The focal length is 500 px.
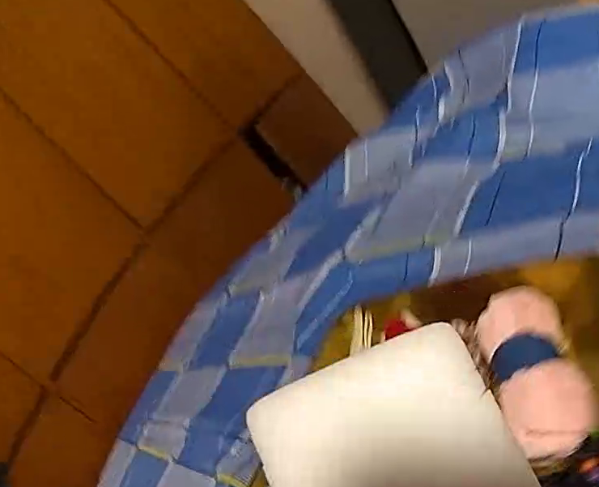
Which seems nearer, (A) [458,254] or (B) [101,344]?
(A) [458,254]

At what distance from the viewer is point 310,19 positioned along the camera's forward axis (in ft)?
4.72

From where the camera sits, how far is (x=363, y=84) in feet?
4.99

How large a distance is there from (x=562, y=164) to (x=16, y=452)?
3.276 feet

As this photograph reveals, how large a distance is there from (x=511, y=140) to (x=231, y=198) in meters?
0.83

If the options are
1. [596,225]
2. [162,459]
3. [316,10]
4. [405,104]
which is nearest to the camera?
[596,225]

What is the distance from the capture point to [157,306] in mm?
1088

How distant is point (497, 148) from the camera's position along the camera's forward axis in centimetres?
58.0

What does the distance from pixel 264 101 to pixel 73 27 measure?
604mm

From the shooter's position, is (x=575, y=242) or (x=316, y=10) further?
(x=316, y=10)

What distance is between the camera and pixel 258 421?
10.9 centimetres

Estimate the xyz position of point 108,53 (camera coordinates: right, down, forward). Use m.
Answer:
(-0.503, -0.502, 1.144)

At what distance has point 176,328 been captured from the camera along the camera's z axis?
3.617 ft

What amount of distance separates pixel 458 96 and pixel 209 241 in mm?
684

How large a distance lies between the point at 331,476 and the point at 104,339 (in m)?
1.00

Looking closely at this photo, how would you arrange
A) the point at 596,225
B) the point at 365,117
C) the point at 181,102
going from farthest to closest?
the point at 365,117, the point at 181,102, the point at 596,225

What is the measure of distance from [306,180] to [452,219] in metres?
0.93

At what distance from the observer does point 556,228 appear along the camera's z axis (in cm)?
38.2

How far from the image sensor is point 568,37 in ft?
1.93

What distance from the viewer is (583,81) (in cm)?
53.0

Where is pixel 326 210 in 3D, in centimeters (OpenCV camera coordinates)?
(4.5, -5.7, 86.9)

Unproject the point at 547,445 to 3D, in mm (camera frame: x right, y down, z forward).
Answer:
(120, 96, 207)
